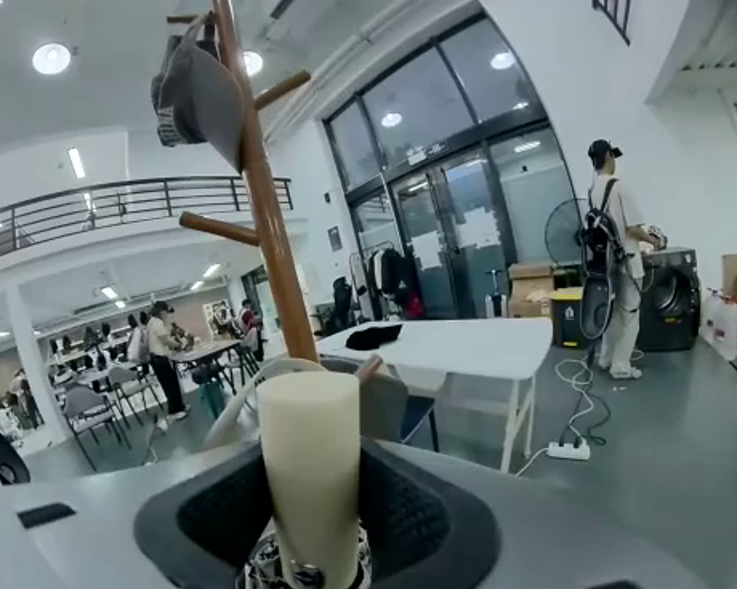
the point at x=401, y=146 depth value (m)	3.84
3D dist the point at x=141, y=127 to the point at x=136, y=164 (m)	0.85
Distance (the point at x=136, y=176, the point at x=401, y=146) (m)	4.86
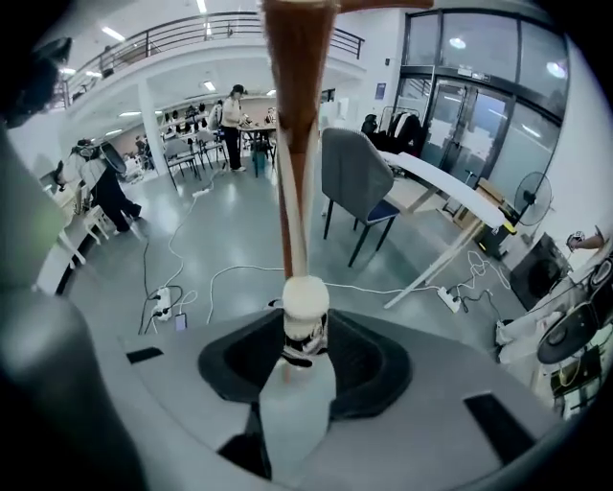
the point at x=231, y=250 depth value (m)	1.09
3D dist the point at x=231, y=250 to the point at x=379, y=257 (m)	1.22
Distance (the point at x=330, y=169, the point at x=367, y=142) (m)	0.29
